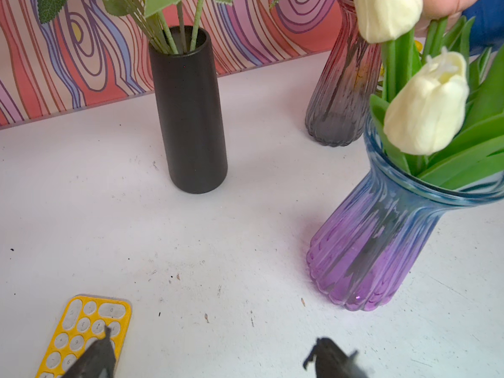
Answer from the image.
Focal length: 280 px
The gripper's remaining advance to be level with the black vase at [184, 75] is 27.5 cm.
In the left-right direction, the yellow calculator is displaced from the claw by 14.6 cm to the left.
You point straight at the black vase after moving 2.8 cm to the left and 5.7 cm up.
The remaining forward travel before the fingers are even with the yellow calculator is 19.4 cm.
